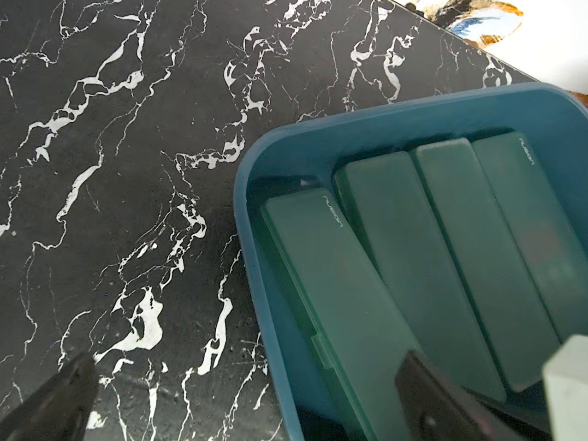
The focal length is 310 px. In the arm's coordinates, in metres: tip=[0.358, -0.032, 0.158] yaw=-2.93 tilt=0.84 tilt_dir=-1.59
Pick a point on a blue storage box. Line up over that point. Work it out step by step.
Blue storage box: pixel (542, 116)
Where the gripper would land: (203, 333)
Offset right in the picture ≈ 0.289 m
Offset up in the picture ≈ 0.168 m
Picture right, in the arm's axes = (cos(yaw), sin(yaw)) = (cos(-2.93), sin(-2.93)) = (-0.978, -0.210)
Picture up, in the arm's axes = (-sin(yaw), cos(yaw)) = (0.210, -0.978)
Move = offset right * picture right + offset up * picture up = 0.289 * (-0.978, -0.210) + 0.168 * (0.210, -0.978) = (-0.247, -0.225) m
Goal = tip + move = (0.358, -0.032) + (-0.247, -0.225) = (0.111, -0.257) m
Distance to move = sqrt((-0.247)^2 + (-0.225)^2) = 0.334 m
Lined up to begin with (within 0.02 m)? 0.334 >= 0.02, so no
